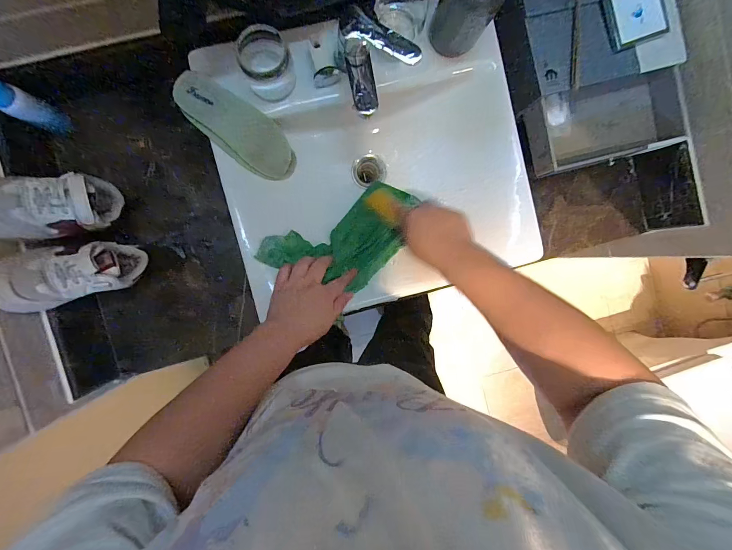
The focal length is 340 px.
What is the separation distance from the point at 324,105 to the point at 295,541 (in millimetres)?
544

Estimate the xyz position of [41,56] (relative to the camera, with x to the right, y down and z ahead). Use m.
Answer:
(-0.510, -0.343, 0.530)

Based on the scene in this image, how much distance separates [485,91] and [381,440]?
0.531 meters

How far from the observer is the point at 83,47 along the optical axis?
1.790 ft

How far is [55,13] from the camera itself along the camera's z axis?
0.514m

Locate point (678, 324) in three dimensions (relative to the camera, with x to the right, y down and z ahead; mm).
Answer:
(1260, 196, 1392)

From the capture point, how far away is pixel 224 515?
188mm

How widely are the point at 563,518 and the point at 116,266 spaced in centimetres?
61.7

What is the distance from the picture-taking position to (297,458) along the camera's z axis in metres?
0.214

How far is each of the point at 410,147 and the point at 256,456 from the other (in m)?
0.539

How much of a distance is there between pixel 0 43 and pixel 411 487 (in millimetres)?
788

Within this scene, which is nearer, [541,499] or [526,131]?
[541,499]

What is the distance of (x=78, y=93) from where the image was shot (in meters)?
0.566

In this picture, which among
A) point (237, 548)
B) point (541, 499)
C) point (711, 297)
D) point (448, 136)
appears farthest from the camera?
point (711, 297)

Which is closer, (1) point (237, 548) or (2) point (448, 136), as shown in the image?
(1) point (237, 548)

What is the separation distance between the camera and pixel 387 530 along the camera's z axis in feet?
0.584

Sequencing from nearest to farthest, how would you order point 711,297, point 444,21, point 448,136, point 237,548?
point 237,548
point 444,21
point 448,136
point 711,297

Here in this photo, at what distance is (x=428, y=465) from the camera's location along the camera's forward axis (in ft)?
0.689

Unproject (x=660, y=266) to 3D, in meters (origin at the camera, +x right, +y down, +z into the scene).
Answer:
(1.225, -0.038, 1.435)

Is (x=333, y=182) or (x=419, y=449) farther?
(x=333, y=182)

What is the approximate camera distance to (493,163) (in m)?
0.571

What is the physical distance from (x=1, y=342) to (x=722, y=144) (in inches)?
43.46

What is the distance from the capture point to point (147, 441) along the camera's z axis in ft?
1.047
